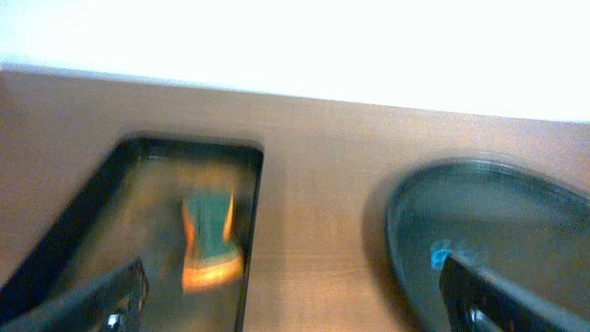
* **left/right shift for the black tray at column 516, row 207 (mm):** right by 309
* **fingertips → the sponge at column 210, row 235 (mm):** 212
* **the black tray at column 516, row 207 forward separation from the jaw tips along the approach axis (mm):** 278
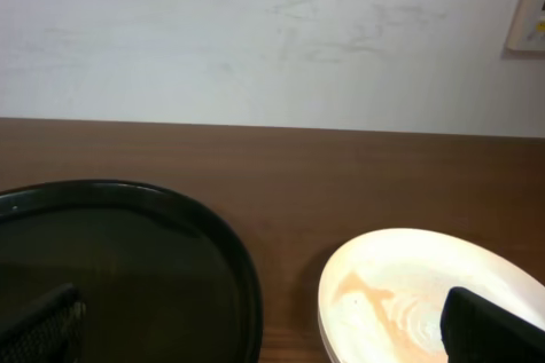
* **left/right shift for the top plate at column 437, row 294 (mm):** right by 148
* **the top plate at column 437, row 294 forward separation from the jaw tips along the approach axis (mm):** 169
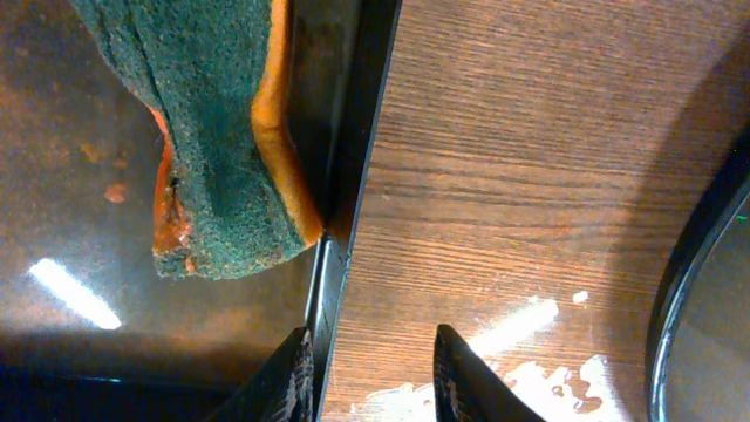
* **left/right shift for the small tray at column 70, row 235 (mm):** left by 119
* **the small tray at column 70, row 235 forward separation from the jaw tips along the approach axis (mm):** 57
